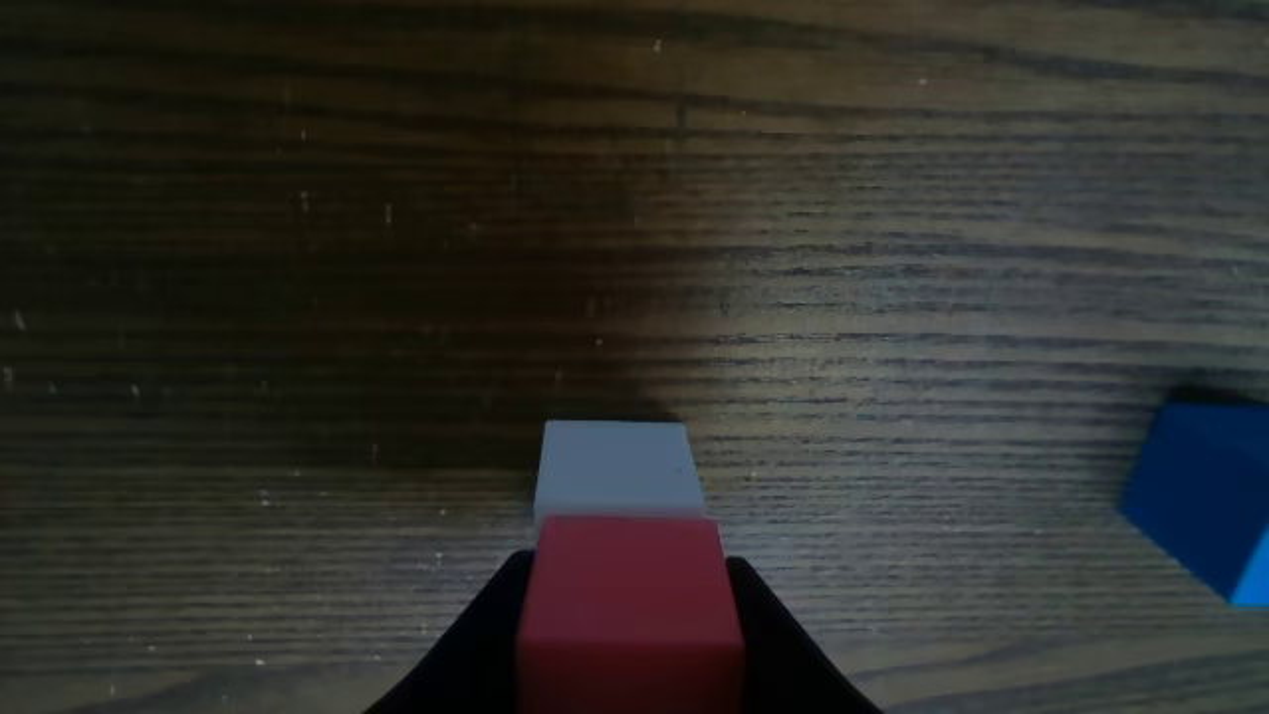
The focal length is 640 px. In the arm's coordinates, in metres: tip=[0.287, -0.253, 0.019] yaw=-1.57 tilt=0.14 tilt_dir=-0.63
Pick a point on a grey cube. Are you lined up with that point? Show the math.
Grey cube: at (617, 471)
Going straight down, the gripper lands at: (614, 491)
Error right in the picture ≈ -0.001 m
Error up in the picture ≈ 0.014 m
Picture right, in the arm's axes = (cos(yaw), sin(yaw)) = (cos(-1.57), sin(-1.57)) = (0.001, -1.000)
Picture up, in the arm's axes = (-sin(yaw), cos(yaw)) = (1.000, 0.001)
Move = error right × picture right + error up × picture up = -0.001 × (0.001, -1.000) + 0.014 × (1.000, 0.001) = (0.014, 0.001) m
New position = tip + move = (0.287, -0.253) + (0.014, 0.001) = (0.301, -0.252) m
Length of the move = √(0.014² + 0.001²) = 0.014 m
Lined up (within 0.02 m)? 0.014 < 0.02, so yes
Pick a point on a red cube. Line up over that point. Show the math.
Red cube: at (631, 597)
Going straight down, the gripper lands at: (614, 491)
Error right in the picture ≈ 0.000 m
Error up in the picture ≈ 0.012 m, after correcting for the viewing angle (in raw pixels, the point is below the landing spot)
Picture right, in the arm's axes = (cos(yaw), sin(yaw)) = (cos(-1.57), sin(-1.57)) = (0.001, -1.000)
Picture up, in the arm's axes = (-sin(yaw), cos(yaw)) = (1.000, 0.001)
Move = error right × picture right + error up × picture up = 0.000 × (0.001, -1.000) + 0.012 × (1.000, 0.001) = (0.012, 0.000) m
New position = tip + move = (0.287, -0.253) + (0.012, 0.000) = (0.299, -0.253) m
Length of the move = √(0.012² + 0.000²) = 0.012 m
Lined up already (within 0.02 m)? 0.012 < 0.02, so yes
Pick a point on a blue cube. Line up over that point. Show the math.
Blue cube: at (1204, 498)
Going straight down, the gripper lands at: (614, 491)
Error right in the picture ≈ 0.104 m
Error up in the picture ≈ 0.007 m
Picture right, in the arm's axes = (cos(yaw), sin(yaw)) = (cos(-1.57), sin(-1.57)) = (0.001, -1.000)
Picture up, in the arm's axes = (-sin(yaw), cos(yaw)) = (1.000, 0.001)
Move = error right × picture right + error up × picture up = 0.104 × (0.001, -1.000) + 0.007 × (1.000, 0.001) = (0.007, -0.104) m
New position = tip + move = (0.287, -0.253) + (0.007, -0.104) = (0.294, -0.357) m
Length of the move = √(0.007² + (-0.104)²) = 0.104 m
Lined up already (within 0.02 m)? 0.104 ≥ 0.02, so no
